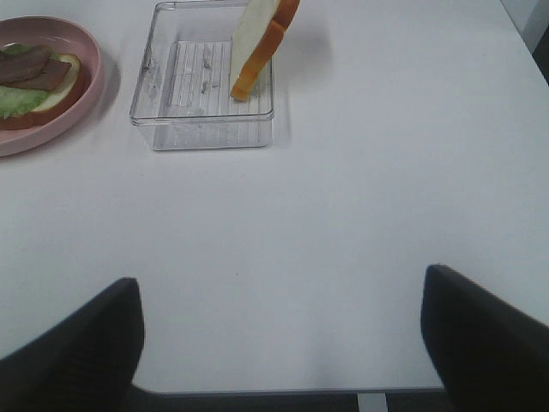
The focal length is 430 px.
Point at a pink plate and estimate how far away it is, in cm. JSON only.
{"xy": [67, 38], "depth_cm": 51.2}
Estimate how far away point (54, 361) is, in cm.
7.8
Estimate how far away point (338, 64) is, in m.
0.50
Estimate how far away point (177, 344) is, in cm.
32.4
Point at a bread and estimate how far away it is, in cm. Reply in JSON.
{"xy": [65, 94], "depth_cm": 44.6}
